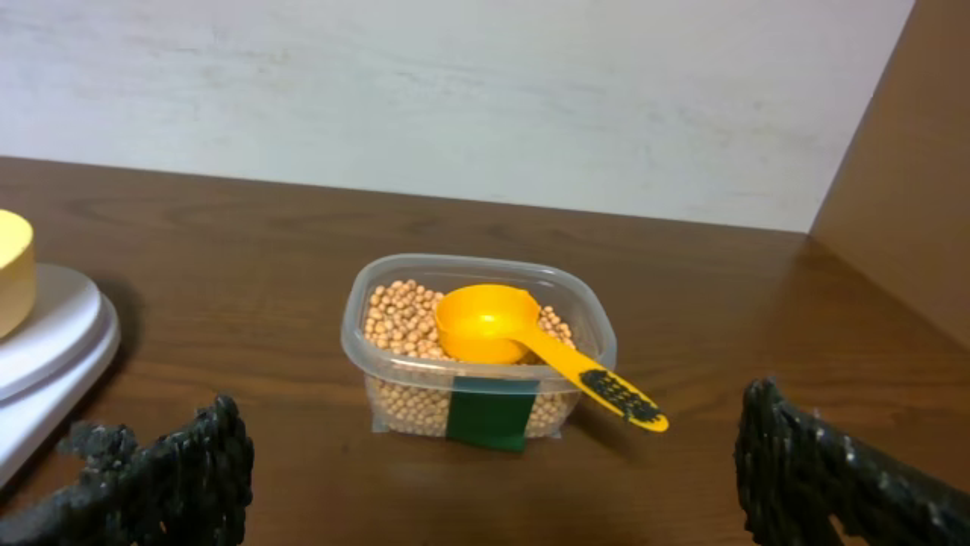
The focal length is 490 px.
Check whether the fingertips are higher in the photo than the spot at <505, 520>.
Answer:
yes
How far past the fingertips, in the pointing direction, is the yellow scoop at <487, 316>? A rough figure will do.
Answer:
8 in
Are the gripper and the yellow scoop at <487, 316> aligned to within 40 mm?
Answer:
no
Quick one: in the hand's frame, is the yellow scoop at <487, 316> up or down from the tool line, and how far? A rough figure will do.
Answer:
down 3 in
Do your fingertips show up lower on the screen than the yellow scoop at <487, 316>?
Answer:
yes
